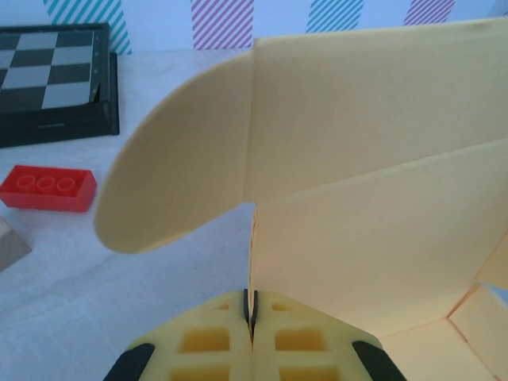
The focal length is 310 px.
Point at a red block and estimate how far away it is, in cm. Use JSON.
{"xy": [43, 188], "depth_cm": 24.7}
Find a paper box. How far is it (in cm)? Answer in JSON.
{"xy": [363, 138], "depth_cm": 7.8}
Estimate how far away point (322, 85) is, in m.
0.064
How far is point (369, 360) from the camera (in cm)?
5.6
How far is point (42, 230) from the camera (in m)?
0.247
